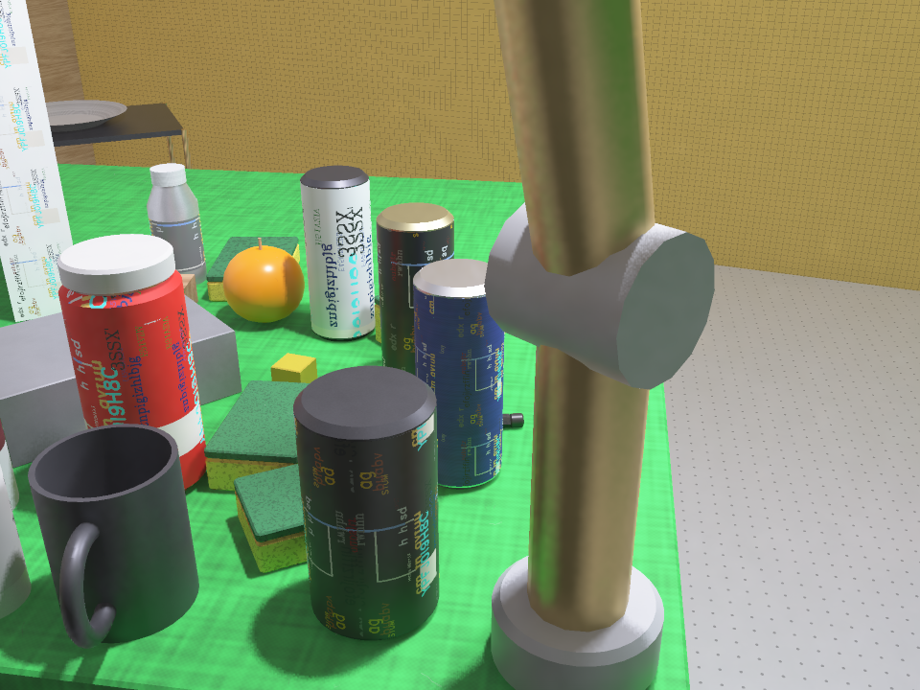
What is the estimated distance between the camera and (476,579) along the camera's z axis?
1.639 feet

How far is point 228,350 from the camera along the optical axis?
0.67 metres

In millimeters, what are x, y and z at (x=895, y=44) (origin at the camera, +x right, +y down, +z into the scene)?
(1375, -949, 2952)

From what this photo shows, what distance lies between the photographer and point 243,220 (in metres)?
1.04

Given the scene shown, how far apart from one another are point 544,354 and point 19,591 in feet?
1.01

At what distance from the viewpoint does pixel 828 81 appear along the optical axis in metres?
3.07

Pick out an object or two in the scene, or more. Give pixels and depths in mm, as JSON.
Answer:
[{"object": "can", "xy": [369, 499], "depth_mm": 417}, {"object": "mug", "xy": [116, 532], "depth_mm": 431}]

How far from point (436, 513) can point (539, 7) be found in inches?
9.93

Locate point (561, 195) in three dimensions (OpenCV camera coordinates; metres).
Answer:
(0.035, -0.052, 0.321)

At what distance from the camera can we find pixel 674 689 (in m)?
0.43

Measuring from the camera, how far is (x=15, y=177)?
751 millimetres

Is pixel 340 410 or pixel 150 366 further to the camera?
pixel 150 366

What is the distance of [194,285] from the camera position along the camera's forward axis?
0.82m

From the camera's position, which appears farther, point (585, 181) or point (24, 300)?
point (24, 300)

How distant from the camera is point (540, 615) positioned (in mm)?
423

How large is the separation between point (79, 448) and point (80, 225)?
62.2cm

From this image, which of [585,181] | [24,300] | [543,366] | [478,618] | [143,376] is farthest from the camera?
[24,300]

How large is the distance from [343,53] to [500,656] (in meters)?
3.51
